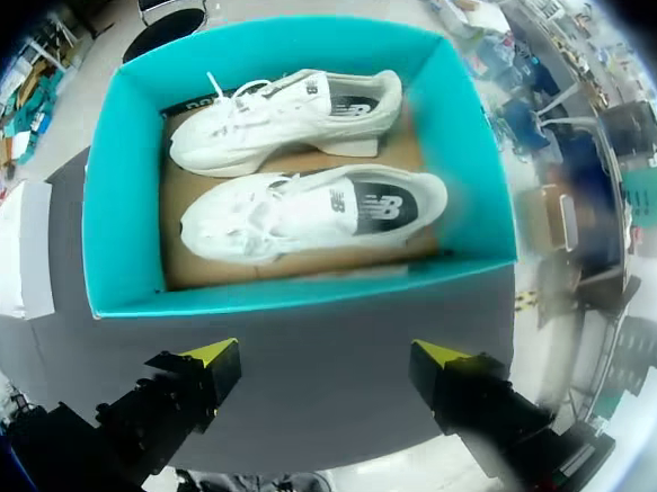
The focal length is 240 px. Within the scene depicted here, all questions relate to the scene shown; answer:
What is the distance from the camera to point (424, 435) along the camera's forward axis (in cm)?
33.3

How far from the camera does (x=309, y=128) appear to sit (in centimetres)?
22.5

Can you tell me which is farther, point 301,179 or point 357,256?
point 357,256

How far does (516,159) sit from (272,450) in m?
2.002

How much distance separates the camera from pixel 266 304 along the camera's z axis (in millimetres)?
150

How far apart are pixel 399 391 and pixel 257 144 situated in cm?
40.7

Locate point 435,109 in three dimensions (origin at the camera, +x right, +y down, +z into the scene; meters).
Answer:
(0.138, -0.179, 0.250)

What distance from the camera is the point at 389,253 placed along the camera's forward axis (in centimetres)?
31.2

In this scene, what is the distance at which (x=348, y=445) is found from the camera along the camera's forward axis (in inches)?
12.31

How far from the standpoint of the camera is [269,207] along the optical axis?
0.210 metres

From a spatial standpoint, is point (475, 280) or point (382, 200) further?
point (475, 280)

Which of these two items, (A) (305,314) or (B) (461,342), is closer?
(A) (305,314)

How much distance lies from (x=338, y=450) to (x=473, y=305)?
35.5cm

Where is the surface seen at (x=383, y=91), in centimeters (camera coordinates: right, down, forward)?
(6.0, -16.9, 21.6)

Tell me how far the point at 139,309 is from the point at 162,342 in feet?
0.617

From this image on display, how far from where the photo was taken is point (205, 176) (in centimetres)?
28.7

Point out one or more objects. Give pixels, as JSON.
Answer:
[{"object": "shoebox", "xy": [105, 177]}]

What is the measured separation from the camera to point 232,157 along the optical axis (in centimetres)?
24.7
